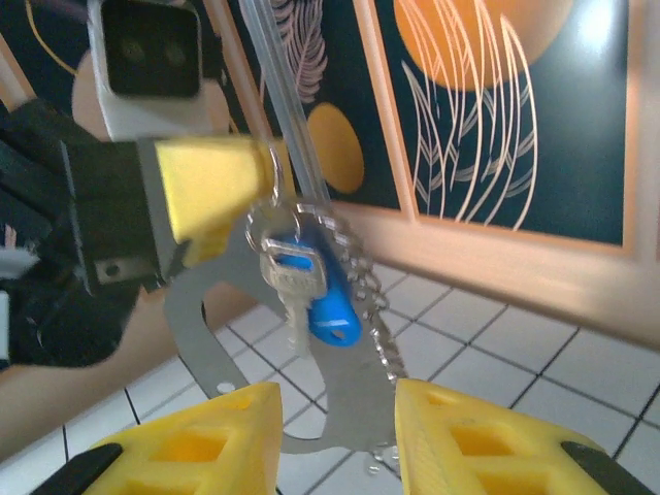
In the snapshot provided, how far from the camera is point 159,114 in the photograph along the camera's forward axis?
19.2 centimetres

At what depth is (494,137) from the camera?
521mm

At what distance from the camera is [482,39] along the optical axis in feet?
1.555

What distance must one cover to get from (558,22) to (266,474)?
49.2 centimetres

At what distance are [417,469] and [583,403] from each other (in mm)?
455

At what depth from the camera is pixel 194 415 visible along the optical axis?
0.243ft

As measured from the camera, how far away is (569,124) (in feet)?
1.454

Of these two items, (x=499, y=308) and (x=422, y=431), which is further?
(x=499, y=308)

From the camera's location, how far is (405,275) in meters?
0.756

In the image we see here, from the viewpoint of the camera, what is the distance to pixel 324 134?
0.806 meters

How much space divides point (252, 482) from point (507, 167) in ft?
1.777

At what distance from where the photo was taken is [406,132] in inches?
25.00

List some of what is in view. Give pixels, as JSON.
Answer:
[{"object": "keyring", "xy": [300, 270]}]

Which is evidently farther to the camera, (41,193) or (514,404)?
(514,404)

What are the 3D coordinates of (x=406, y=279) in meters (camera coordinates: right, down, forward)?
(0.141, 0.051, 0.744)

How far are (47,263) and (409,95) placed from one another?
512 mm

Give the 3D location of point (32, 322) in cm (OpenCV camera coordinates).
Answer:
(-17.9, 4.2, 24.3)

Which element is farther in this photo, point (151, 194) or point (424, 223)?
point (424, 223)
